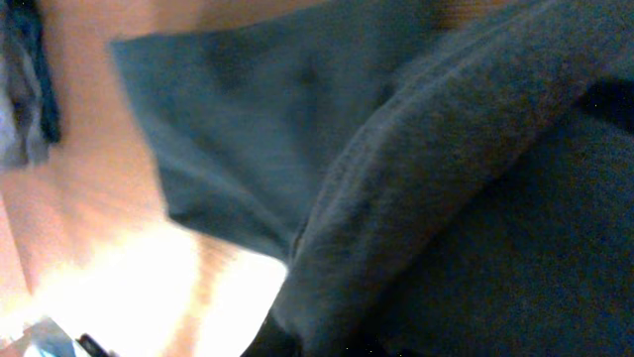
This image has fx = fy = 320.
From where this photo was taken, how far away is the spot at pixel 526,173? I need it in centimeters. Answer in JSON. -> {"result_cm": 14.4}
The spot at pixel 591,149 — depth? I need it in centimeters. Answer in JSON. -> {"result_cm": 13.8}
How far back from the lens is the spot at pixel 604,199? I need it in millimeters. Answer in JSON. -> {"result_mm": 137}
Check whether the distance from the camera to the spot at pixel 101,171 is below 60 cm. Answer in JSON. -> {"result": true}
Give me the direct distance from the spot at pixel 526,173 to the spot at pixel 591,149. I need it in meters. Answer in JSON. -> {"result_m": 0.027}
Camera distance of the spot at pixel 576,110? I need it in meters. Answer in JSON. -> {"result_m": 0.140}
